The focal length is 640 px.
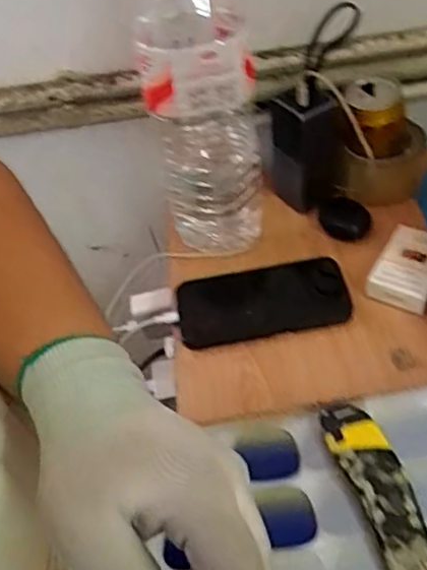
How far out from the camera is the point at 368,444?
0.452 meters

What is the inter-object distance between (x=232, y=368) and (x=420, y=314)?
0.186 metres

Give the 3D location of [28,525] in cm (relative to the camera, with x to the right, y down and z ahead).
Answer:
(-9.2, 12.0, 32.3)

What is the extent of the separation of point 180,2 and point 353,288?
31.3 centimetres

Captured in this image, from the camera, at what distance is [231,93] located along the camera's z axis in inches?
21.47

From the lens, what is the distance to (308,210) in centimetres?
70.5

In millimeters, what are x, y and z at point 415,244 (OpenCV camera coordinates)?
(204, -41, 636)

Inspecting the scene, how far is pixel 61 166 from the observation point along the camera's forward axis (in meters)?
0.805

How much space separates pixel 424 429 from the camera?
0.473 meters

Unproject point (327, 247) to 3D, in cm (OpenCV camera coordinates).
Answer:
(12.1, -4.0, 67.0)

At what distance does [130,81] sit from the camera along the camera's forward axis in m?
0.666

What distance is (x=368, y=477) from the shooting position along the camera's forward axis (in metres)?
0.436

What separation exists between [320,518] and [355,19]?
458mm

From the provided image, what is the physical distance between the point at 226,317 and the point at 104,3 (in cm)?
37.0

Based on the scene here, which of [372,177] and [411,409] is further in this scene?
[372,177]

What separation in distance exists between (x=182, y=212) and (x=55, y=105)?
178 mm

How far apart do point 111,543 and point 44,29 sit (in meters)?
0.525

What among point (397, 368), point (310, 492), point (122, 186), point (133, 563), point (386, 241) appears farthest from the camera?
point (122, 186)

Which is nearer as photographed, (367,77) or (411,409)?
(411,409)

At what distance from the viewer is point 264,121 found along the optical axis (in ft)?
2.316

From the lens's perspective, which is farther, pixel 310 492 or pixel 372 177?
pixel 372 177

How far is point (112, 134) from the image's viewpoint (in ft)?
2.479

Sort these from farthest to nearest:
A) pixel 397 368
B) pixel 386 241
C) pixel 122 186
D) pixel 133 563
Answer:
pixel 122 186, pixel 386 241, pixel 397 368, pixel 133 563
